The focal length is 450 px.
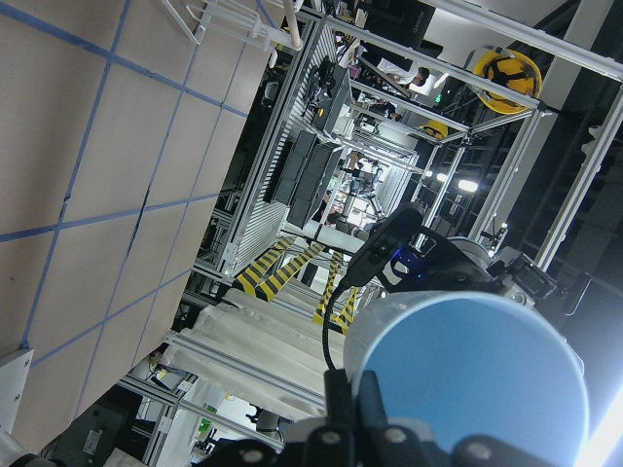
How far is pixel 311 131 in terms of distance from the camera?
2294 mm

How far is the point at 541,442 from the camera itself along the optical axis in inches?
6.95

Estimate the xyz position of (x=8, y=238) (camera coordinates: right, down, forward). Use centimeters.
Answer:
(-36.2, 0.4, 53.3)

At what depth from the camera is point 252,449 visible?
105 millimetres

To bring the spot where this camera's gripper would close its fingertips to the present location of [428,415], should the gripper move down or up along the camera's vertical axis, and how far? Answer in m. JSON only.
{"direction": "down", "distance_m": 0.025}

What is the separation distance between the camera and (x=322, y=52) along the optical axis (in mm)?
1991

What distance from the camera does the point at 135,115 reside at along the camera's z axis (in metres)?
0.700

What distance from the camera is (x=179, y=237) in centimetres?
115.6

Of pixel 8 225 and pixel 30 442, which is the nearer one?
pixel 8 225

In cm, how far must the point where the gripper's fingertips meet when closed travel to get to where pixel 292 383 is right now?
193.1

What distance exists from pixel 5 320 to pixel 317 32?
1561mm

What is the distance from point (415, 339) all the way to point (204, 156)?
951mm

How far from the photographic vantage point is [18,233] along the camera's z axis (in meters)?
0.547

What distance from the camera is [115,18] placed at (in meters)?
0.556

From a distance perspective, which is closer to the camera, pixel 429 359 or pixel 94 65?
pixel 429 359

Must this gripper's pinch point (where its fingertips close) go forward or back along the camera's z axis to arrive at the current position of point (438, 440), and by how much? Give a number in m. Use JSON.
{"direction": "forward", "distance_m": 0.032}

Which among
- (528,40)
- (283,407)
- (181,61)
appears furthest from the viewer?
(283,407)

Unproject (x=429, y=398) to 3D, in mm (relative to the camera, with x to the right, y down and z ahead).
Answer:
(54, 76, 209)

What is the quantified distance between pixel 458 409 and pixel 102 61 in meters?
0.576

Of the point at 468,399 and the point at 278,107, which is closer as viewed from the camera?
the point at 468,399

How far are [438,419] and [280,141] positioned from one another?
1841 millimetres

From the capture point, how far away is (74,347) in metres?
0.827

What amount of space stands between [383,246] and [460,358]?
16.4 centimetres

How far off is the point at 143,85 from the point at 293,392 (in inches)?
62.29

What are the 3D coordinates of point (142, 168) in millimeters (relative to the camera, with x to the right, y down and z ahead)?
(-302, -117, 795)

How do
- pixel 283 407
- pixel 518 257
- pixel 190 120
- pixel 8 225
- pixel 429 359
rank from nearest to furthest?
pixel 429 359 → pixel 518 257 → pixel 8 225 → pixel 190 120 → pixel 283 407

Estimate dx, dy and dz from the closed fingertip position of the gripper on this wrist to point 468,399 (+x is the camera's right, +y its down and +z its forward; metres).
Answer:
(0.056, 0.015, 0.039)
